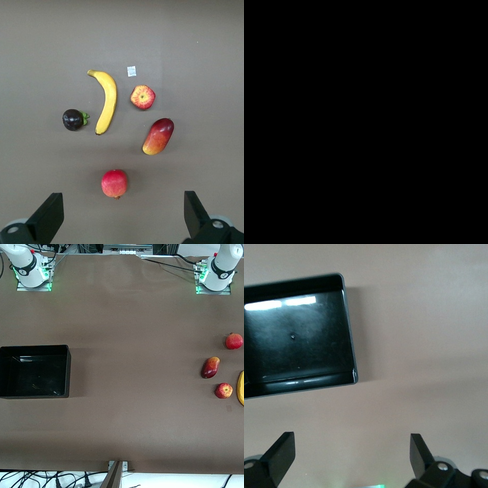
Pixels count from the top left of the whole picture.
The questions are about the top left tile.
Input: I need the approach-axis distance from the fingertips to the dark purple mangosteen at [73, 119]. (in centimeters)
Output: 41.3 centimeters.
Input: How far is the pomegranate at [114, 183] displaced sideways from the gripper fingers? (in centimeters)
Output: 5.8 centimeters left.
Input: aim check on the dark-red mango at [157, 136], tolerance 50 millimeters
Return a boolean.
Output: False
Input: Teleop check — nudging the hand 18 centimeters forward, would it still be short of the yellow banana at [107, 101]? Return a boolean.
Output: True
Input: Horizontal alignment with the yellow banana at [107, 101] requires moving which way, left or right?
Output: Left.
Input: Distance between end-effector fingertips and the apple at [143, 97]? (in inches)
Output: 16.5 inches.
